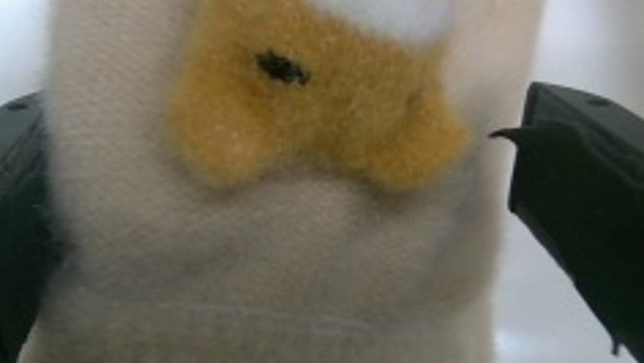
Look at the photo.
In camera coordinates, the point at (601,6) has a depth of 16.1 centimeters.
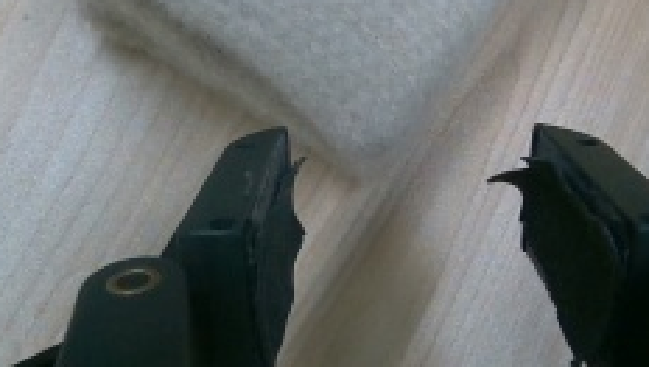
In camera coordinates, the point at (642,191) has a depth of 7.9 centimeters.
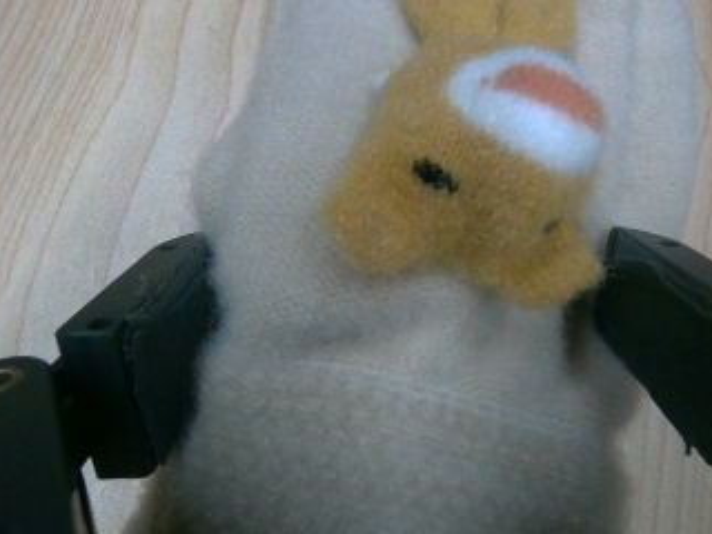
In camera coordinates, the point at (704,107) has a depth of 12.1 centimeters.
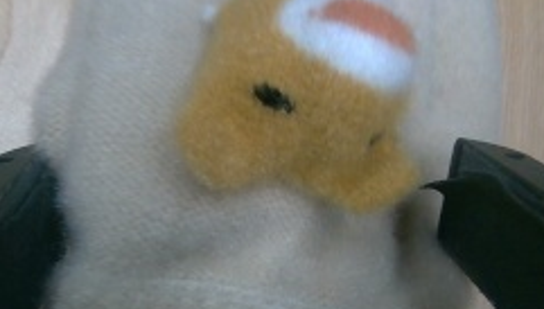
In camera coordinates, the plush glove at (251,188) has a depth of 8.5 centimeters.
